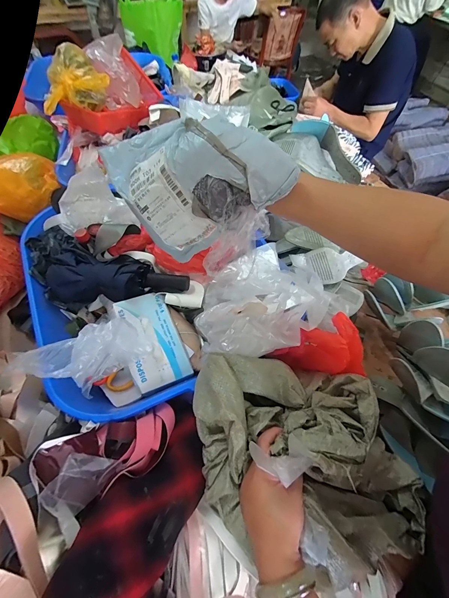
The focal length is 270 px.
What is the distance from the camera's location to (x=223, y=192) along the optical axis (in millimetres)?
310

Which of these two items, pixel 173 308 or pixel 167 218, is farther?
pixel 173 308

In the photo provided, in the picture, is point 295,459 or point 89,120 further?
point 89,120

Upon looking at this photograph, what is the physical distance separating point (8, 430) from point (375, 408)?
0.572 metres

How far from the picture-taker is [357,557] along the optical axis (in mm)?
341

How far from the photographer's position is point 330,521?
0.347 metres

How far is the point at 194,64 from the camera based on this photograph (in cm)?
150.9

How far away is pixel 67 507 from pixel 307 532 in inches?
12.55

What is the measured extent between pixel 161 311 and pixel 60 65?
0.902 metres

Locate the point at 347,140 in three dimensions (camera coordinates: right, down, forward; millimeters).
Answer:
(465, -597, 1024)

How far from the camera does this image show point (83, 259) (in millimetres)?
614

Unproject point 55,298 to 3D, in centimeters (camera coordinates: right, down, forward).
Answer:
(-37.2, -0.1, 59.9)

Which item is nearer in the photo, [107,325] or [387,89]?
[107,325]

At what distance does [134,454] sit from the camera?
1.363ft

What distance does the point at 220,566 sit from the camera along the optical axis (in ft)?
1.318

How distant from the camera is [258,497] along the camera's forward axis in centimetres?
33.6

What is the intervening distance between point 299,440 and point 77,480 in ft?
1.019

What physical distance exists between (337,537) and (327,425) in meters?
0.130

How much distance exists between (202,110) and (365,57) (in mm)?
1017

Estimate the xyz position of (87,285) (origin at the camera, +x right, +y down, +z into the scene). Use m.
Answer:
(-0.298, -0.029, 0.590)

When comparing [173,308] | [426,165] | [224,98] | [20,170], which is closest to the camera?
[173,308]

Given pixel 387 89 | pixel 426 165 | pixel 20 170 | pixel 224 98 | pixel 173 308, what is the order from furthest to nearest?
1. pixel 426 165
2. pixel 224 98
3. pixel 387 89
4. pixel 20 170
5. pixel 173 308

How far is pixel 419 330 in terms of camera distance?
552 mm
